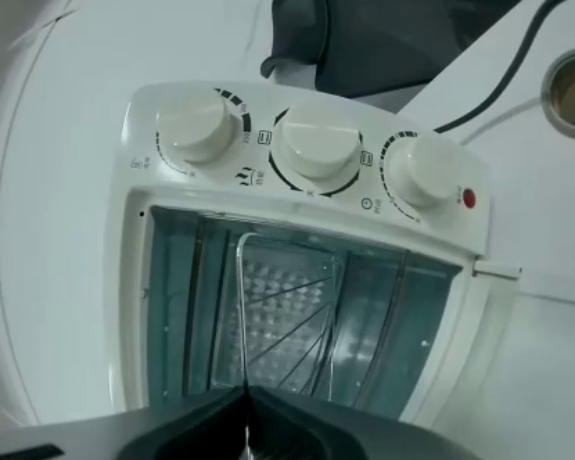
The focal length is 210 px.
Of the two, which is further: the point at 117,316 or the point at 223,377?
the point at 223,377

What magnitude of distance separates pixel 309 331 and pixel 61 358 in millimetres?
931

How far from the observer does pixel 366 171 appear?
11.7 cm

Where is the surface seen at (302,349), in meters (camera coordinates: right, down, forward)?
(0.035, 0.219, 0.348)

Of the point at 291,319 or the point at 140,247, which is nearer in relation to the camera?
the point at 140,247

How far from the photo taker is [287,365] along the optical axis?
1.129 ft

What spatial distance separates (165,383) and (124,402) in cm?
5.3

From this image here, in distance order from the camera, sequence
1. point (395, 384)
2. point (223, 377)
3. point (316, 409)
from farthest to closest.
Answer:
1. point (223, 377)
2. point (395, 384)
3. point (316, 409)

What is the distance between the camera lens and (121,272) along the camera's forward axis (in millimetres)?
97

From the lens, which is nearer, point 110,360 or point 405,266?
point 110,360

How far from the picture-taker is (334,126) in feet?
0.327

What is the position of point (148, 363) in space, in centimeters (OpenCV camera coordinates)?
(-9.9, 9.3, 10.8)

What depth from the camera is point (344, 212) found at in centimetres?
11.4

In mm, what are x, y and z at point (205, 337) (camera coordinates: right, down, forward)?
(-130, 171, 286)

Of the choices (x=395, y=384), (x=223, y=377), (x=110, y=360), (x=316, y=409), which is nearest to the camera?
(x=316, y=409)

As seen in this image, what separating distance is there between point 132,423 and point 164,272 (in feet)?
0.372

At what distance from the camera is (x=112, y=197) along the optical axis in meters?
0.099

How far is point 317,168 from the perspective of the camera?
0.103 metres

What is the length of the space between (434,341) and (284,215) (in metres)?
0.147

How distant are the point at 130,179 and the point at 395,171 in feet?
0.483

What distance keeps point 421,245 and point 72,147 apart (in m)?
0.881

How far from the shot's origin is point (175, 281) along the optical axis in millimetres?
154

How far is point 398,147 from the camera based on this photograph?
120 millimetres
